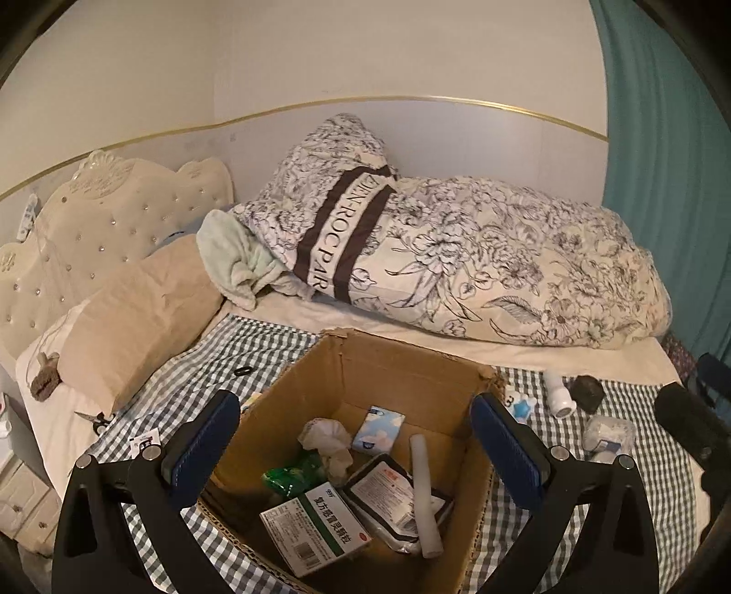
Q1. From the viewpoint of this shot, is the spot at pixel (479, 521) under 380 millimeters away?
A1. Yes.

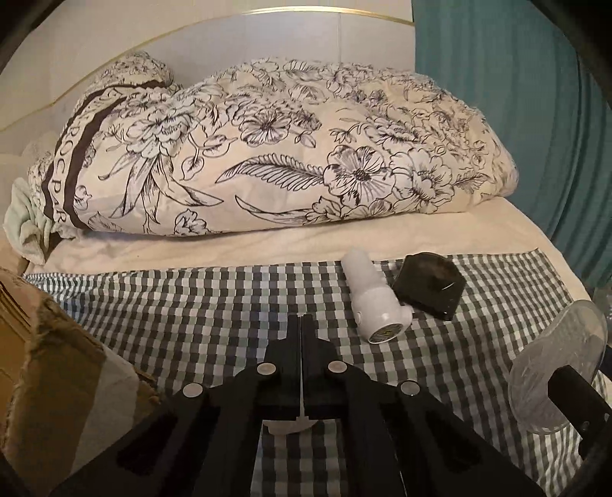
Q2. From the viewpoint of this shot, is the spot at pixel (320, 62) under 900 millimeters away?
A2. Yes.

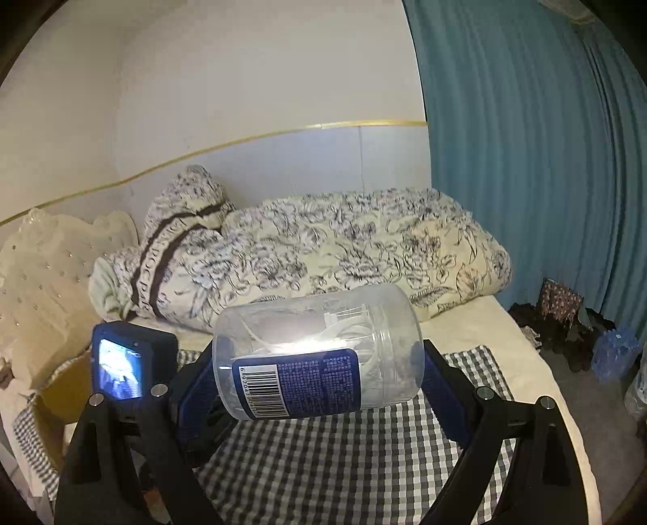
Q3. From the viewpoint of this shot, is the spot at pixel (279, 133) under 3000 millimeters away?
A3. Yes.

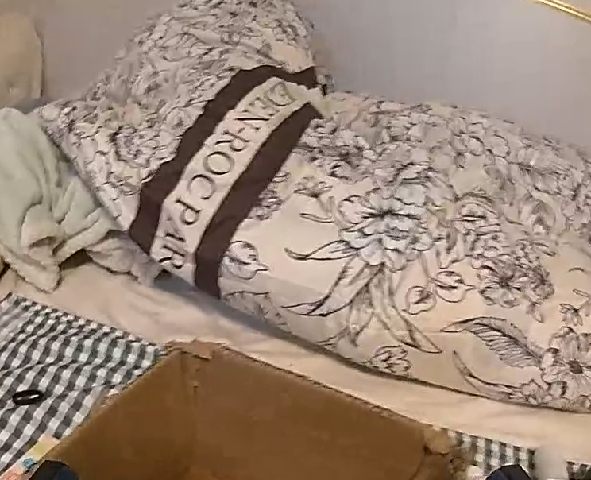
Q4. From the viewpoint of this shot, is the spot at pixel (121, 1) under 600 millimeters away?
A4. No.

